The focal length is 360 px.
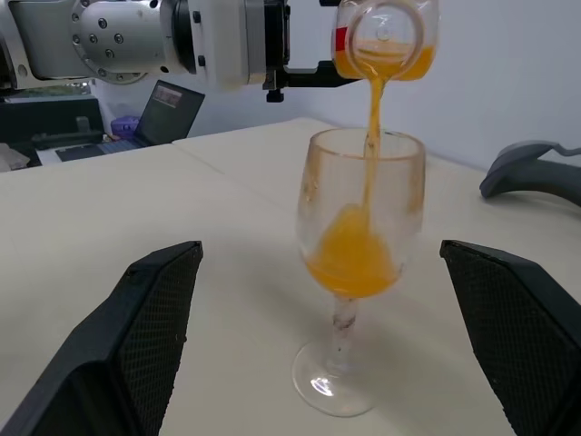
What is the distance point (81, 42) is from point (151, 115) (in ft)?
2.699

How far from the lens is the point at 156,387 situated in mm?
70

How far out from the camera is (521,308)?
0.228 ft

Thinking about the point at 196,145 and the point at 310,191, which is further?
the point at 196,145

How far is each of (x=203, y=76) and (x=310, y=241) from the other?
0.341 feet

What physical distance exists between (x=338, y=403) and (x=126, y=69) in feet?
0.873

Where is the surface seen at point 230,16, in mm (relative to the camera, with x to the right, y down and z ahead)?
(-27, -95, 168)

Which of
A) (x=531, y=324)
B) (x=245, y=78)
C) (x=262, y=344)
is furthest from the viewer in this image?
(x=262, y=344)

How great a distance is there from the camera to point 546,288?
0.069 m

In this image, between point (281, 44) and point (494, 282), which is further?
point (281, 44)

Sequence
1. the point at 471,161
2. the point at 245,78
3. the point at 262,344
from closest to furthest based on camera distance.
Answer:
the point at 245,78 → the point at 262,344 → the point at 471,161

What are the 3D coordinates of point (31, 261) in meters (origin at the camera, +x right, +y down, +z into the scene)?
(-0.268, 0.046, 0.372)

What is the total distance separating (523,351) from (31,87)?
0.297 m

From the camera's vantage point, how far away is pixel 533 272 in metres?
0.073

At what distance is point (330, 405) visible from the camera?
9.57 inches

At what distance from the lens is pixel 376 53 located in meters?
0.177

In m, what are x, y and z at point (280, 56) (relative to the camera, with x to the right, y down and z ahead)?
(-0.003, -0.098, 0.218)

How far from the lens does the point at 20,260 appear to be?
14.69 inches

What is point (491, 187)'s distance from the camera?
513mm

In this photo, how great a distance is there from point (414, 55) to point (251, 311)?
236mm

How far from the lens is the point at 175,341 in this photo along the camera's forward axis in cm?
8.0

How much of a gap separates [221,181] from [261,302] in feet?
0.952

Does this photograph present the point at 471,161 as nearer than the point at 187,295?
No
